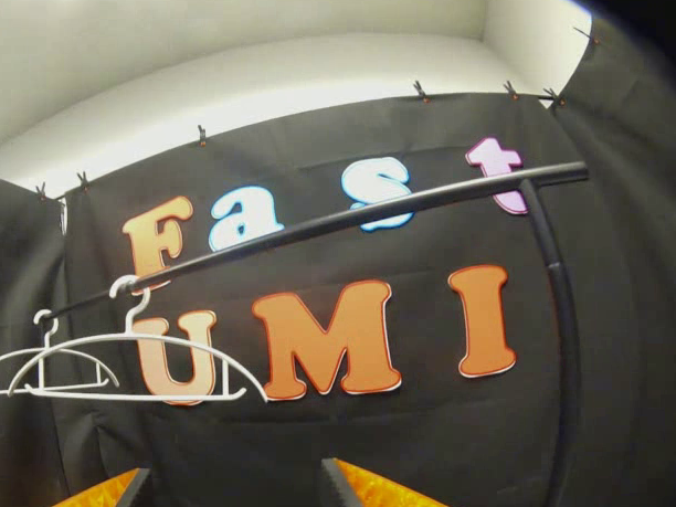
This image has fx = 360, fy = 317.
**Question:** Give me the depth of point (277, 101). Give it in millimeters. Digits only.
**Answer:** 1553

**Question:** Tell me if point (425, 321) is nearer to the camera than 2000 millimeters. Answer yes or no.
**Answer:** Yes.

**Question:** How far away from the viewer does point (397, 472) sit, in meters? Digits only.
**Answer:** 0.726

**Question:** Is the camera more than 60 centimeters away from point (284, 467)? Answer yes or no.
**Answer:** Yes.

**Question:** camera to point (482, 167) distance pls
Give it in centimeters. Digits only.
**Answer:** 95.4

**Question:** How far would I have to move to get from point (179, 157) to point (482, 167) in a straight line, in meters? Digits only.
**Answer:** 0.960

